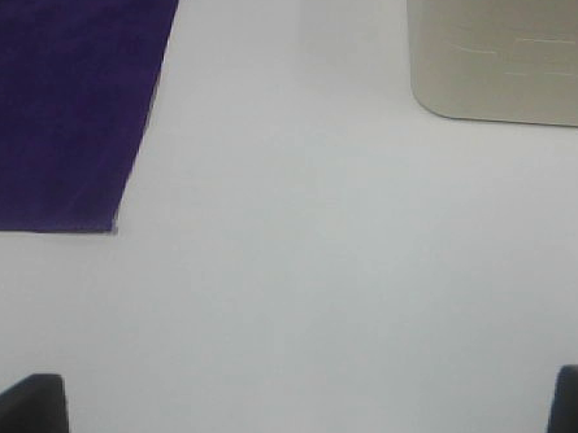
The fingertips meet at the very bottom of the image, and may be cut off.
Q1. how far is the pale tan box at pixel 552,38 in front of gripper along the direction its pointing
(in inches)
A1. Estimated 12.1 in.

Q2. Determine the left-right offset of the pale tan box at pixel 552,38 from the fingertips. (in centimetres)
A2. My estimate is 15.4 cm to the right.

